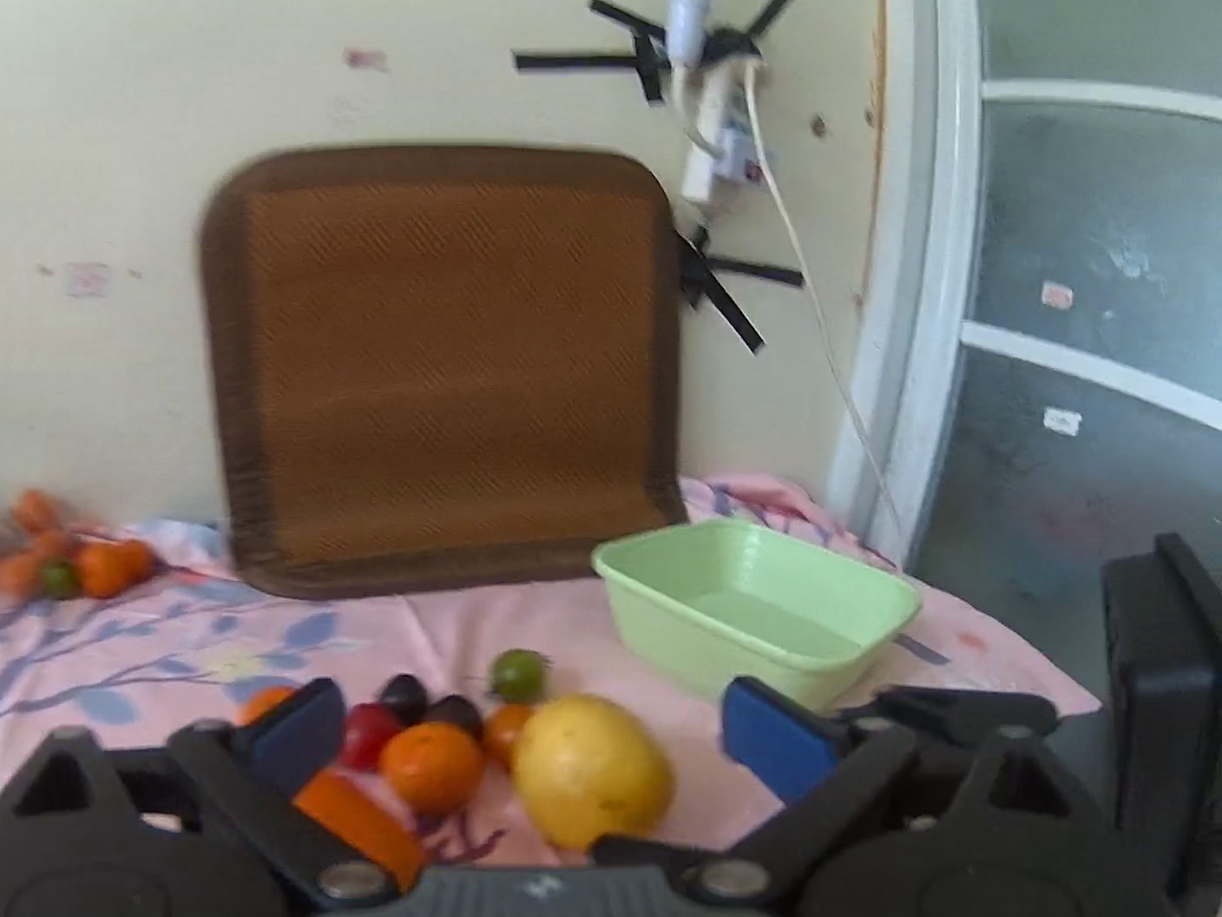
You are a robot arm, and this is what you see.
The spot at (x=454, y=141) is 32.3 cm above the table.
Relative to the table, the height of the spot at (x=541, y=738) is 4.8 cm.
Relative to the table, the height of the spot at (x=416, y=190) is 27.6 cm.
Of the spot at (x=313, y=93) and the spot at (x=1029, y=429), the spot at (x=1029, y=429) is lower.
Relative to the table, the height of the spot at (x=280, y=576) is 0.0 cm.
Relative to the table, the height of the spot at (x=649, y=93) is 40.6 cm.
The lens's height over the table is 19.3 cm.
